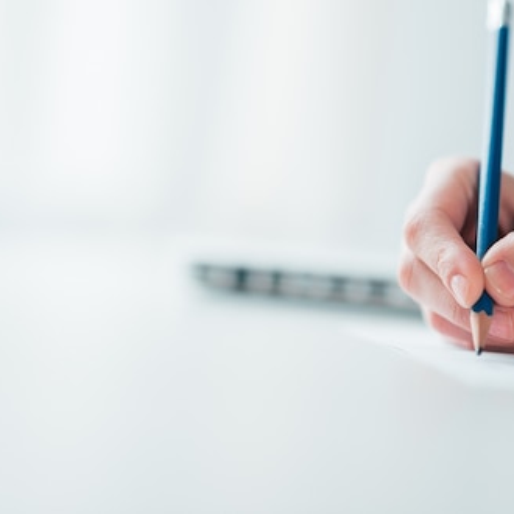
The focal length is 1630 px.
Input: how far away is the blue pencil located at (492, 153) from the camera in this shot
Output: 61.7 cm
